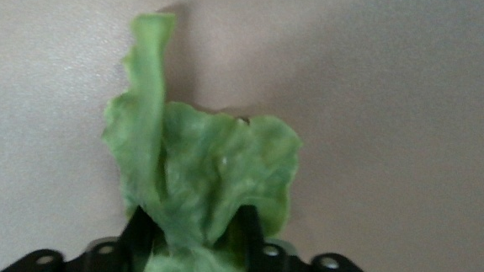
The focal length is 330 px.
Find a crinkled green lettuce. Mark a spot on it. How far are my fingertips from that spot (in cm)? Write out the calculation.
Where the fingertips would meet: pixel (196, 232), depth ~ 16.4 cm
Crinkled green lettuce: pixel (193, 164), depth ~ 13.0 cm
Forward = object depth - fingertip depth = 13.0 - 16.4 = -3.4 cm
Right of the fingertips ~ 0.1 cm
Down from the fingertips ~ -4.0 cm
Total distance = sqrt(forward**2 + right**2 + down**2) = sqrt((-3.4)**2 + 0.1**2 + (-4.0)**2) = 5.3 cm
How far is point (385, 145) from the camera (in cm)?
14.4
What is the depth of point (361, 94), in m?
0.138
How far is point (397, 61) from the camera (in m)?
0.134
